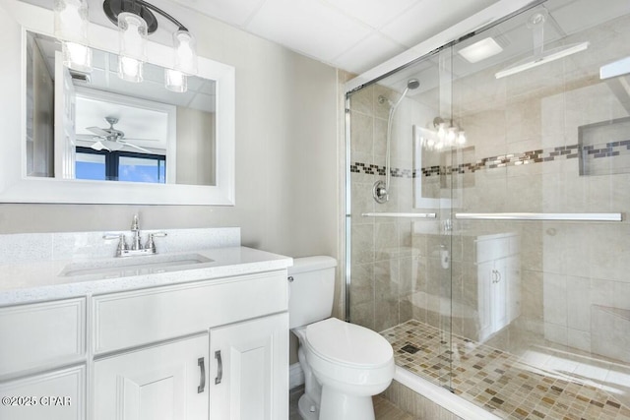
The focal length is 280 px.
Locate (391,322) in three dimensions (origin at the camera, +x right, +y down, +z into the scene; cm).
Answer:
(58, 85, 212)

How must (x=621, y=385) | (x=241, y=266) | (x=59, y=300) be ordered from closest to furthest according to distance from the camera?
(x=59, y=300)
(x=241, y=266)
(x=621, y=385)

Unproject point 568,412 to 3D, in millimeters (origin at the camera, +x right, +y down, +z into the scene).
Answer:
(1262, 1010, 1389)

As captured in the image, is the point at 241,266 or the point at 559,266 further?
the point at 559,266

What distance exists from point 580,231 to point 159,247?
2.32 metres

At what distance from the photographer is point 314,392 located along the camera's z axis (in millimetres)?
1525

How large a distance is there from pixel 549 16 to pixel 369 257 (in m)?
1.66

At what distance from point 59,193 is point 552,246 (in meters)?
2.60

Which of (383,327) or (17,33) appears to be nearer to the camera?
(17,33)

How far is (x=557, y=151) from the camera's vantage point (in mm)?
1729

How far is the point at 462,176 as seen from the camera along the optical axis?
2021 mm

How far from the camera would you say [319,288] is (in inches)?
65.2

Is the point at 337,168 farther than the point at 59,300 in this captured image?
Yes

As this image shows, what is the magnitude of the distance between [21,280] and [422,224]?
80.6 inches

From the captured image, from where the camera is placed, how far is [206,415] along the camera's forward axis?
944 millimetres

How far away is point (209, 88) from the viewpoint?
4.90 ft

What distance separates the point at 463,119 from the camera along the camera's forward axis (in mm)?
1962

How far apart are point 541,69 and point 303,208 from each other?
68.5 inches

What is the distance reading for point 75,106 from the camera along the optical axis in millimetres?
1174

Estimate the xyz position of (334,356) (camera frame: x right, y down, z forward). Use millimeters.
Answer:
(84, 645, 1226)

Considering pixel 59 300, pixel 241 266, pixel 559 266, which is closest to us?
pixel 59 300

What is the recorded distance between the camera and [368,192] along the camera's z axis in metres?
2.10

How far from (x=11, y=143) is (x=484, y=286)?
2.62 metres
